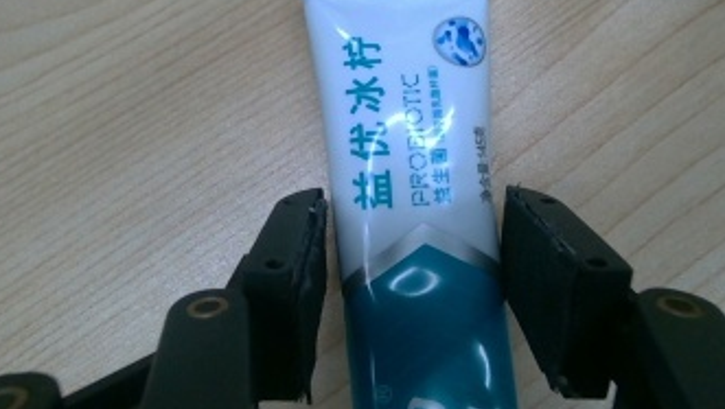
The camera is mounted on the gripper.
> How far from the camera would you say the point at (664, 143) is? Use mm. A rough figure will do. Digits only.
113
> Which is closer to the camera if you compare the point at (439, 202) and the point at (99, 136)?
point at (439, 202)
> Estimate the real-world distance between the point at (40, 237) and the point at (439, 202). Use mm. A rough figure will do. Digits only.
102
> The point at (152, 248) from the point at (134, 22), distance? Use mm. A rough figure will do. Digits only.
59
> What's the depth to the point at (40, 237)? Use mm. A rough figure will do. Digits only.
122
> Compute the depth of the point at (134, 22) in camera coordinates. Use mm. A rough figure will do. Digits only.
123
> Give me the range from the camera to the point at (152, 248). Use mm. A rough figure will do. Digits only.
120
